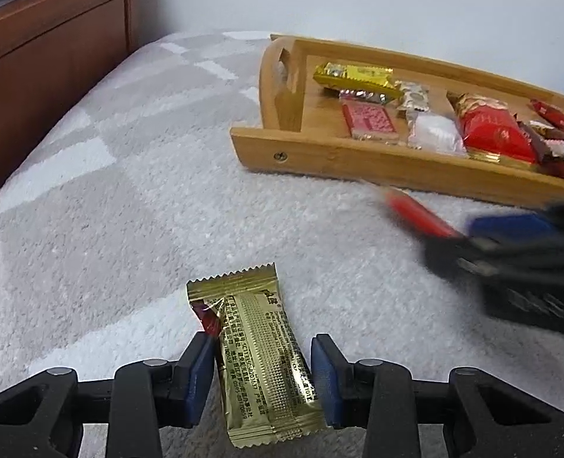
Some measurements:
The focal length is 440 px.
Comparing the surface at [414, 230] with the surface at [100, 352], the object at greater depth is the surface at [414, 230].
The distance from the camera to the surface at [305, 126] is 31.6 cm.
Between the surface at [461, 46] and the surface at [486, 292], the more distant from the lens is the surface at [461, 46].
